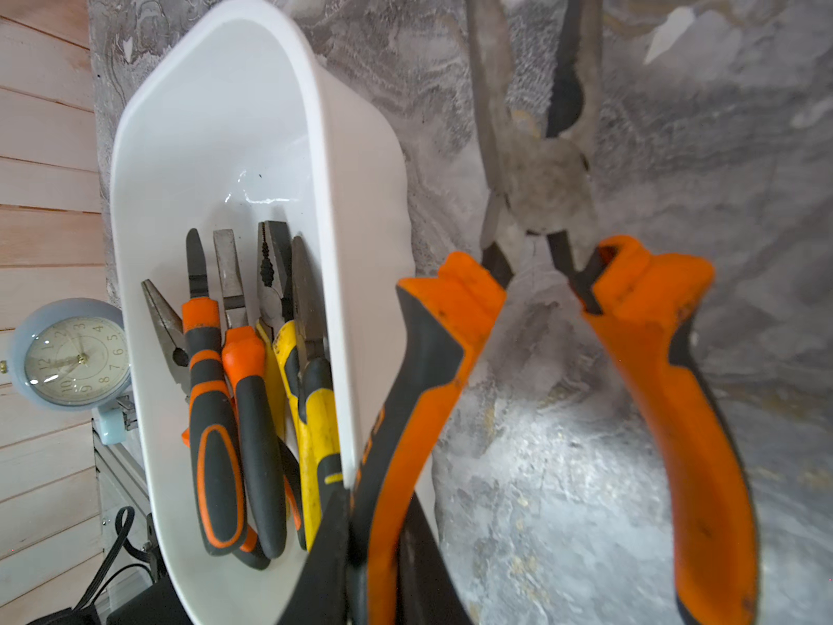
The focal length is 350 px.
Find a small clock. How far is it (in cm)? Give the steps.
Pixel: (67, 359)
Edges: (59, 301), (74, 410)
Apparent span = sqrt((74 - 59)**2 + (410 - 301)**2) = 110 px
Physical span ~ 8.2 cm
Distance = focal length * physical span / apparent span = 350 * 8.2 / 110 = 26.1 cm
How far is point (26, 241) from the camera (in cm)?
41.1
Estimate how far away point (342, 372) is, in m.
0.091
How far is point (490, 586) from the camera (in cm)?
14.9
